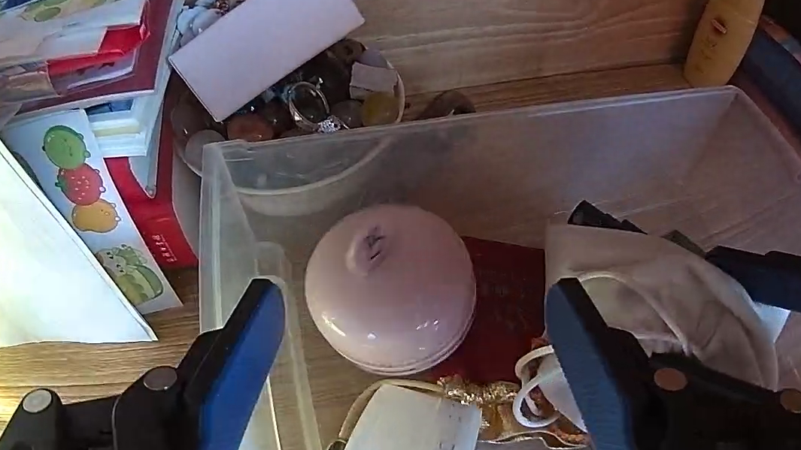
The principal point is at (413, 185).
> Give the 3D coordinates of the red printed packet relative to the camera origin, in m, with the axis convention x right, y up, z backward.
[0.035, -0.056, -0.181]
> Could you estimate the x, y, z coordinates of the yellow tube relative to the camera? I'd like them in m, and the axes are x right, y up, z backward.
[0.226, 0.105, -0.279]
